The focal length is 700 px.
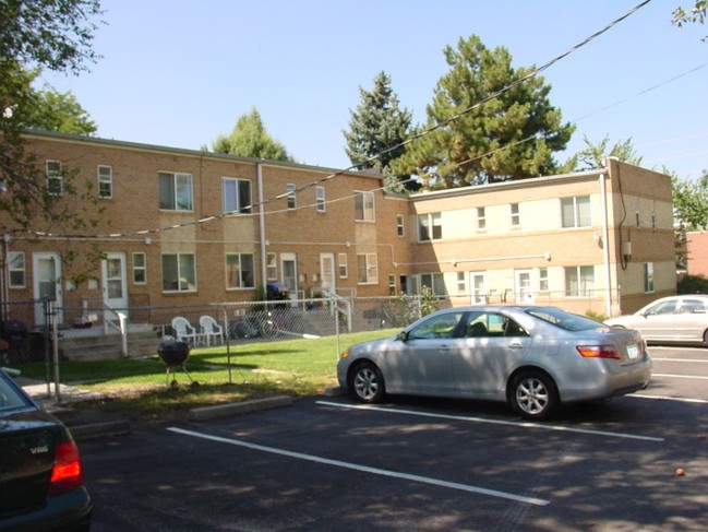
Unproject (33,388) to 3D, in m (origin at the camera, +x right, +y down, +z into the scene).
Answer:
(-5.77, 2.20, 12.51)

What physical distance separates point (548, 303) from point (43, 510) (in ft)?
96.2

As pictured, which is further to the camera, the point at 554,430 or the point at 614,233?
the point at 614,233

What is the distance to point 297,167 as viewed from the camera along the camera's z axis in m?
30.0

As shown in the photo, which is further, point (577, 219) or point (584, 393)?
point (577, 219)

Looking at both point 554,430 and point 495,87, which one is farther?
point 495,87

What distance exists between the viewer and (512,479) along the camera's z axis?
6.45 metres

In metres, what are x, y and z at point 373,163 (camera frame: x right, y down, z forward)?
(1.51, -7.91, 53.63)

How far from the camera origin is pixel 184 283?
25.7 m

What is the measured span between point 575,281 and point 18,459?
97.3ft

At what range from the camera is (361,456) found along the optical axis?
7.52 meters

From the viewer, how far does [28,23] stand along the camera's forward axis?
38.2 feet

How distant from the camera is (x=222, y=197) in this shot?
27.0 meters

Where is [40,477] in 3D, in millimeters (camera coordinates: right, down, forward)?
(-1814, 1226, 4030)

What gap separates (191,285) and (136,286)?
2.39m

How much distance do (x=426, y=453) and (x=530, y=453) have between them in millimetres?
1110

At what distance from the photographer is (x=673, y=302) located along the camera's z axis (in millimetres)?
19132

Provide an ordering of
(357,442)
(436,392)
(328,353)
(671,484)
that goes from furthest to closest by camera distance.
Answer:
(328,353) > (436,392) > (357,442) > (671,484)

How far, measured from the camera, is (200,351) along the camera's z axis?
1997cm

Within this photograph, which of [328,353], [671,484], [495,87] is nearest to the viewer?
[671,484]

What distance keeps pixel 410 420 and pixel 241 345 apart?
12.7 metres

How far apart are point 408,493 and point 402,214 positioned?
1226 inches

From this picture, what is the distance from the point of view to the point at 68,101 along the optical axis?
43.5 meters
